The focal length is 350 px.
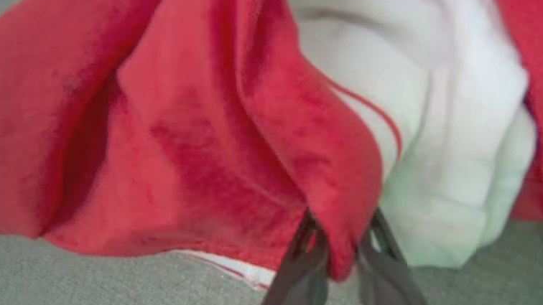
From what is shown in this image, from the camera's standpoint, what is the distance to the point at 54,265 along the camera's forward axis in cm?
17.4

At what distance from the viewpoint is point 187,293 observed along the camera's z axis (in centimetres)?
14.4

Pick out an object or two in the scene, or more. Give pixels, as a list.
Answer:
- bunched white sleeve [446,110]
- garment [223,131]

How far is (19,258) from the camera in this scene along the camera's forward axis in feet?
0.596

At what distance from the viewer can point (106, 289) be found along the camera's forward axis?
0.161m

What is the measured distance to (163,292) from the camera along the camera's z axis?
0.490 feet

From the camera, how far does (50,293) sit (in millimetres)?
173
